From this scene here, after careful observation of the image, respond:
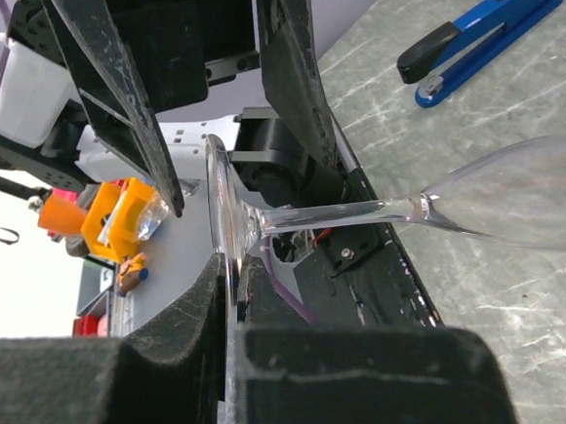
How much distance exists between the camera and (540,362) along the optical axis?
303mm

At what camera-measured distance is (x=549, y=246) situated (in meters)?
0.33

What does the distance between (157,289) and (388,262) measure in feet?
1.51

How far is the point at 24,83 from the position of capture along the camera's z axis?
1.120 feet

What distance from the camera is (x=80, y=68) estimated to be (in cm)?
17.2

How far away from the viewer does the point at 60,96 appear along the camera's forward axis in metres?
0.35

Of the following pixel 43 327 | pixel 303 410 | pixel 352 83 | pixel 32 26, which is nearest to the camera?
pixel 303 410

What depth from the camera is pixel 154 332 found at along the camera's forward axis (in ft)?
0.25

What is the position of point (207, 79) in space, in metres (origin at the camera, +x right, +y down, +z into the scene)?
(-0.038, -0.066, 0.207)

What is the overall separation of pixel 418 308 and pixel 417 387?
14.75 inches

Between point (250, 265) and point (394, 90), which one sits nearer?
point (250, 265)

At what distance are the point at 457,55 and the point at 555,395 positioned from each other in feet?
1.06

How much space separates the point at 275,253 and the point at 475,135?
0.26m

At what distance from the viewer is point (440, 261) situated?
0.39m

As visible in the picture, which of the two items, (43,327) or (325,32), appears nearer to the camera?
(325,32)

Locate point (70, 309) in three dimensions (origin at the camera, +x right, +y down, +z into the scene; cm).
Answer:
(-141.7, 65.0, 272.6)

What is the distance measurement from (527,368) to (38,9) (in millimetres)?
408

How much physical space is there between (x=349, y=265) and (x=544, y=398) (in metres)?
0.20

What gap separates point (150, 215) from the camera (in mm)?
823

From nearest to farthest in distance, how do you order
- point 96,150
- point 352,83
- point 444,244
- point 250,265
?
1. point 250,265
2. point 444,244
3. point 96,150
4. point 352,83

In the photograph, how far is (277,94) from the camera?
0.649ft

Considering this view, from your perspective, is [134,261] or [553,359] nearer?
[553,359]

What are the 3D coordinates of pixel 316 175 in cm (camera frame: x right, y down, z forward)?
(3.5, -3.9, 45.9)
